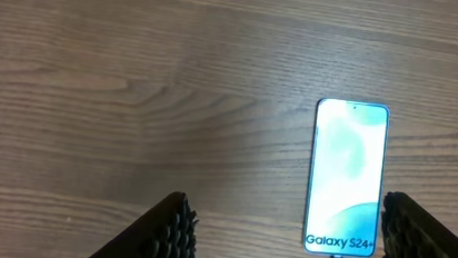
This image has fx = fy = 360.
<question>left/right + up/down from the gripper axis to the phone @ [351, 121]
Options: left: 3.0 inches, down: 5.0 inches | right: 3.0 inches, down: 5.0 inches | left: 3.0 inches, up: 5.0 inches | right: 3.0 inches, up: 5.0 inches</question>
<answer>right: 3.0 inches, down: 5.0 inches</answer>
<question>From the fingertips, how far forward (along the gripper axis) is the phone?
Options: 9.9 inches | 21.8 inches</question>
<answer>9.9 inches</answer>
